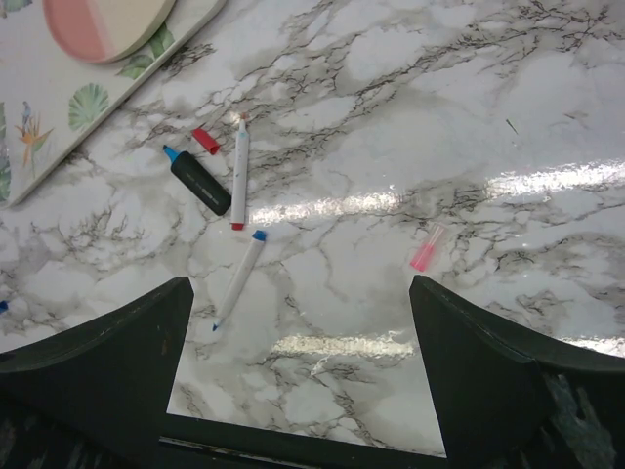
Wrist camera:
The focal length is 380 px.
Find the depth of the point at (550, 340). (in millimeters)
~85 millimeters
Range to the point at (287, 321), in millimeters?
~355 millimeters
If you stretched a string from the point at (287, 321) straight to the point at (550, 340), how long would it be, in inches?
~11.3 inches
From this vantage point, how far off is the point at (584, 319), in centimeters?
~26.6 centimeters
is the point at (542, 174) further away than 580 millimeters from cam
no
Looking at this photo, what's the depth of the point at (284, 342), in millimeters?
~356 millimeters
